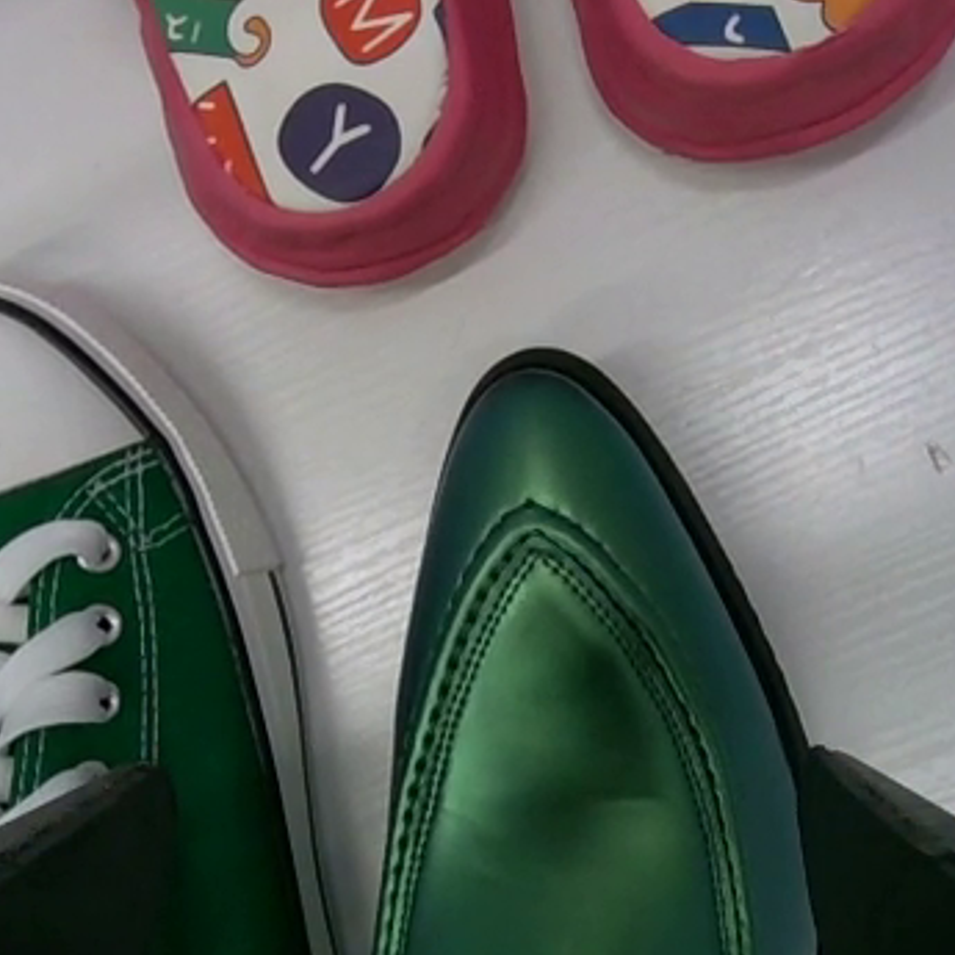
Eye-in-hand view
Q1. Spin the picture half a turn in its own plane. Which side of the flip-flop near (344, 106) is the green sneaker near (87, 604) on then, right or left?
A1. right

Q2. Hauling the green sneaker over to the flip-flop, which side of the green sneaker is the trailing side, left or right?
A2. left

